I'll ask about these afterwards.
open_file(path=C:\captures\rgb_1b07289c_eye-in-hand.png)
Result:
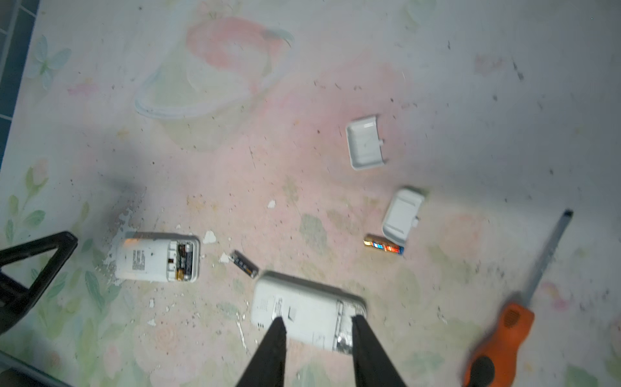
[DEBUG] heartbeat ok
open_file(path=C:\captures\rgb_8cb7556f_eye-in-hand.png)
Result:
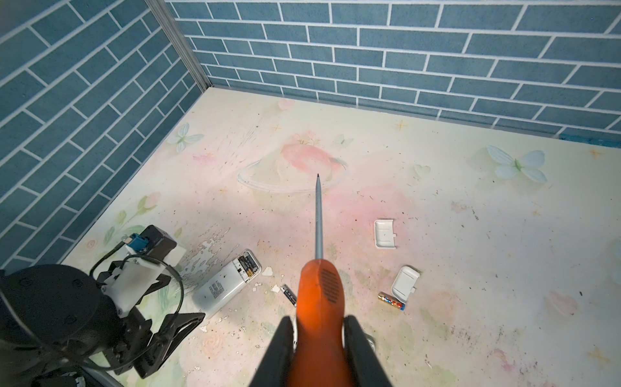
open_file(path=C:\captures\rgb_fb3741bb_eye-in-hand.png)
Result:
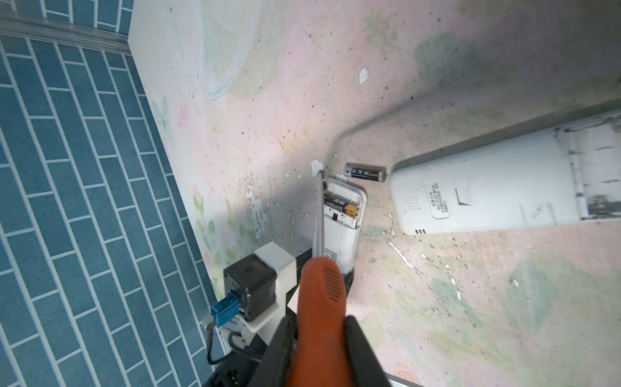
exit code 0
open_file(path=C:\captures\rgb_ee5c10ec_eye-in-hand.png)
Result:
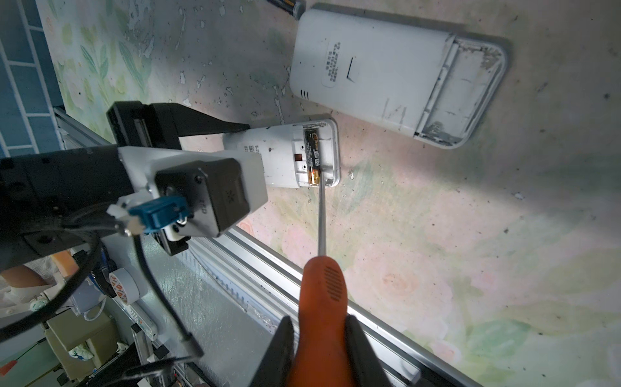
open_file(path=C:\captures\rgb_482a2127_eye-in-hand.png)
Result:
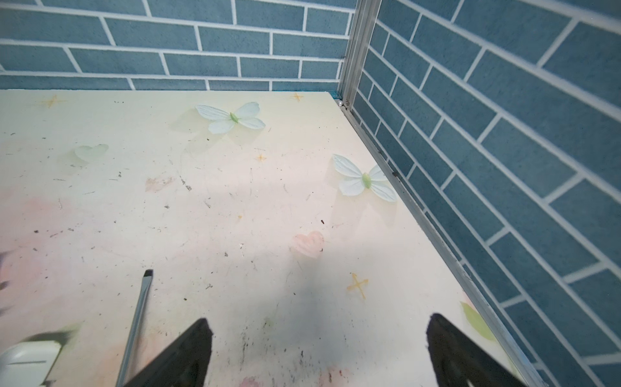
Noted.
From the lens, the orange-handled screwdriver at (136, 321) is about 18 cm away.
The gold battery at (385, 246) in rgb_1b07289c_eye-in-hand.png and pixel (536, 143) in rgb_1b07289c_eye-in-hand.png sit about 19 cm from each other.
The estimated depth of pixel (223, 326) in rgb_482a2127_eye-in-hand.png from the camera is 19 cm.
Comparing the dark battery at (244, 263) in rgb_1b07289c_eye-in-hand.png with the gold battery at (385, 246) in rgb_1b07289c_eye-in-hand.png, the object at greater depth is the dark battery.
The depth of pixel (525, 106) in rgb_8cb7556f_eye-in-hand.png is 48 cm.
